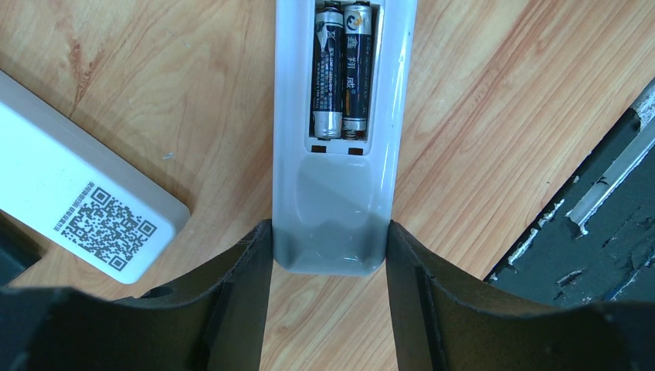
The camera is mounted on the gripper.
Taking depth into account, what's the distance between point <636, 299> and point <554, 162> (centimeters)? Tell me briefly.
Point <636, 299> and point <554, 162> are 9 centimeters apart.
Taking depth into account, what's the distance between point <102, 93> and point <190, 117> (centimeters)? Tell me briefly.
Point <102, 93> and point <190, 117> are 3 centimeters apart.
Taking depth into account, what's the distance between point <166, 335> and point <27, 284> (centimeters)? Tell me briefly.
Point <166, 335> and point <27, 284> are 15 centimeters apart.
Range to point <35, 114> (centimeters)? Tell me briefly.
The estimated depth of point <35, 114> from the camera is 12 centimeters.
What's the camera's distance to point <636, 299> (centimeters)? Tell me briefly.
Measured from the camera, point <636, 299> is 18 centimeters away.
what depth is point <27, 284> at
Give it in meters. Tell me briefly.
Measured from the camera, point <27, 284> is 0.15 meters away.
